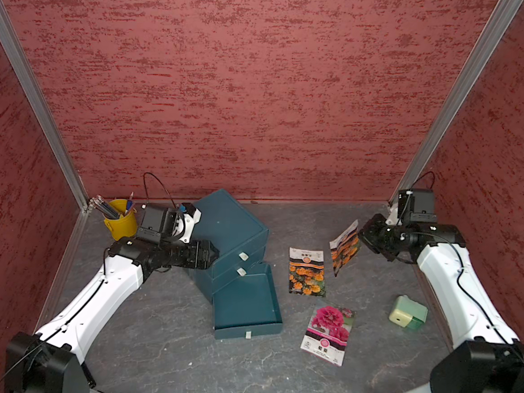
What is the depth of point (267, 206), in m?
1.221
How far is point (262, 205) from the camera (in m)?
1.231
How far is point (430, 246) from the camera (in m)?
0.554
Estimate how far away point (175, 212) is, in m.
0.661
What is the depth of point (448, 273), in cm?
51.4
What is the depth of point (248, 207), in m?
1.227
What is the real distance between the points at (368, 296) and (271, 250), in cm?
33.1
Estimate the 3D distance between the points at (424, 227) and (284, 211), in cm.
65.9
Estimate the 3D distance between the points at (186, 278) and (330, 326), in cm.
45.0
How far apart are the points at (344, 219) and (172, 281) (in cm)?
65.4
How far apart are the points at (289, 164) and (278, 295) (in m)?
0.458
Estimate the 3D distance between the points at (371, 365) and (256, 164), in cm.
70.6
